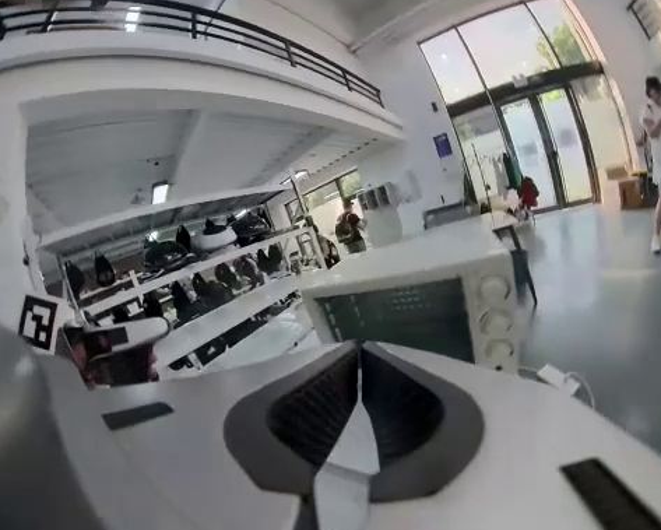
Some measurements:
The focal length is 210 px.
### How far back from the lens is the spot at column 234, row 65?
~51.3 inches

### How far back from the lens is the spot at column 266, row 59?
~58.4 inches

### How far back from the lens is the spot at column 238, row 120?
~87.0 inches

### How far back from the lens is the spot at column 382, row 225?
~183.4 inches

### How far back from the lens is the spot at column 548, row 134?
~87.9 inches

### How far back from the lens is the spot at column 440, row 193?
~151.5 inches

